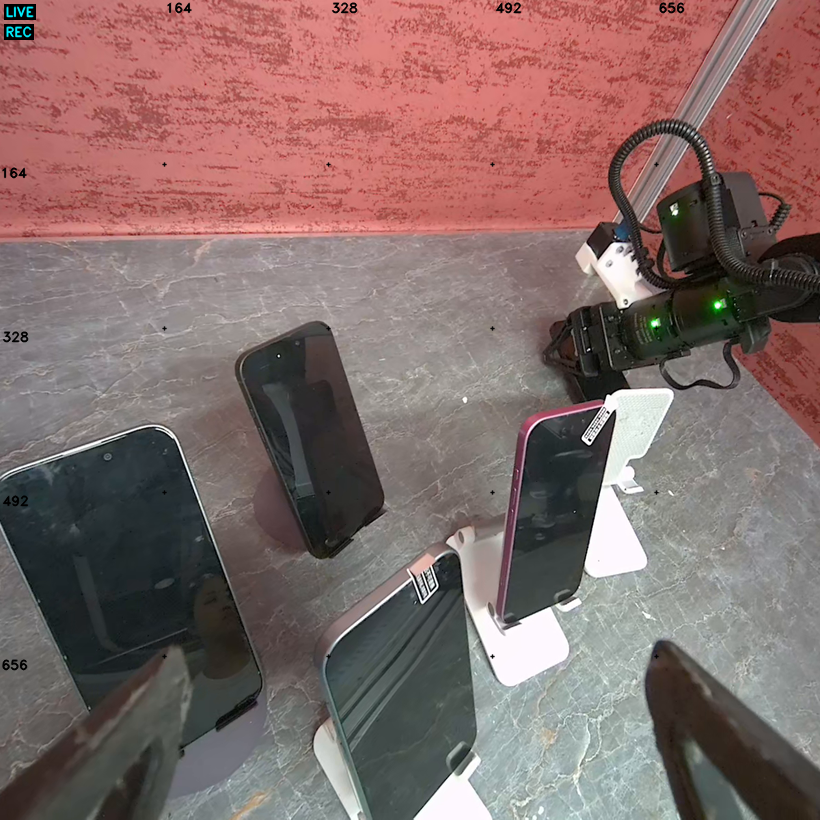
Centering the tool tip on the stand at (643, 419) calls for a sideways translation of 0.19 m right.
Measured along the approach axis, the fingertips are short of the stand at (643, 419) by 0.28 m.
